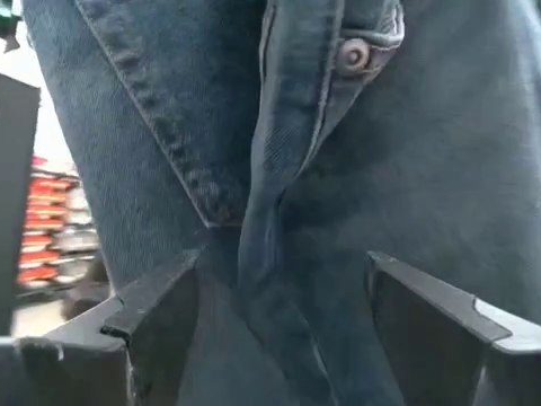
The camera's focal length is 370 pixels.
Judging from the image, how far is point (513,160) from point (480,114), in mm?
22
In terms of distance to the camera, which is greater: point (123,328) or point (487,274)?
point (487,274)
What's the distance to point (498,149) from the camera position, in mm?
148
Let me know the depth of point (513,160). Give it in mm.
149
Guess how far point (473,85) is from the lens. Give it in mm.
148
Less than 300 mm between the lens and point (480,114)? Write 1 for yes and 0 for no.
1
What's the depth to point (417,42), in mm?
143
